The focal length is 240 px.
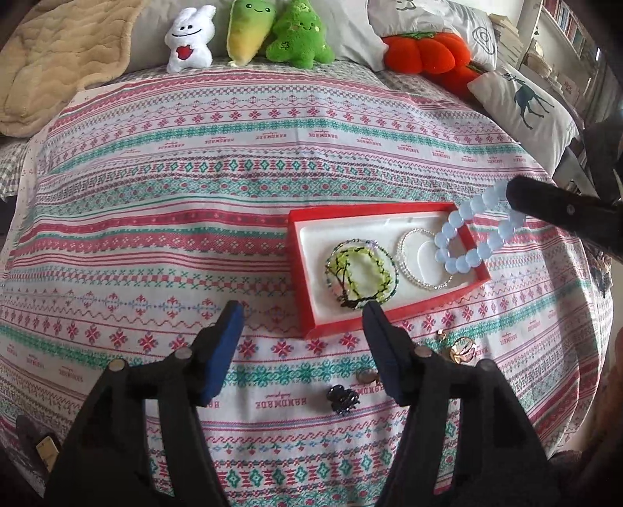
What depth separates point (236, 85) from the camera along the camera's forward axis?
12.38 inches

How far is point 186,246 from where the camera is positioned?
20.7cm

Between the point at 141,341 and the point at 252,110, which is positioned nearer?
the point at 141,341

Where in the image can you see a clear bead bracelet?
(416, 259)

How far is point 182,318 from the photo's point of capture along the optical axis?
0.172 m

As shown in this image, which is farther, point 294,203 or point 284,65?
point 284,65

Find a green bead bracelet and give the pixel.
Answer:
(359, 270)

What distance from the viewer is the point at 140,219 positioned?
0.695 feet

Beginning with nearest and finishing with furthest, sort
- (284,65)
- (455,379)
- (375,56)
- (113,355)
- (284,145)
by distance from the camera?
(455,379) → (113,355) → (284,145) → (284,65) → (375,56)

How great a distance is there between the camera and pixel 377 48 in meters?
0.518

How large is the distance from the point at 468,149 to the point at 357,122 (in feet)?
0.775

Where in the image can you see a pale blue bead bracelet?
(472, 233)

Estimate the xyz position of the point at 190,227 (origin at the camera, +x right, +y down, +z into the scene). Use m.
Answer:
(-0.108, -0.018, 0.216)

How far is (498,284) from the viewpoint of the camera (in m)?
0.236

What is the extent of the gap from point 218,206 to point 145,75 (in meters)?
0.512

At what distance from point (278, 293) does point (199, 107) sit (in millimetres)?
300

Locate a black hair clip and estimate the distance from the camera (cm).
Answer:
(343, 397), 15.8 cm

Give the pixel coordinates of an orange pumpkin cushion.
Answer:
[425, 52]

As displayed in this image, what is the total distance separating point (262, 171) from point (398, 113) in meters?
0.279

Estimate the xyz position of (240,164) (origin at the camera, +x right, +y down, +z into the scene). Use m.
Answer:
(-0.069, -0.092, 0.255)

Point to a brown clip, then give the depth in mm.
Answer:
(366,376), 178 mm

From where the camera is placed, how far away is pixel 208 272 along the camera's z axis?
202 millimetres

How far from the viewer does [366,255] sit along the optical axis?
0.194m
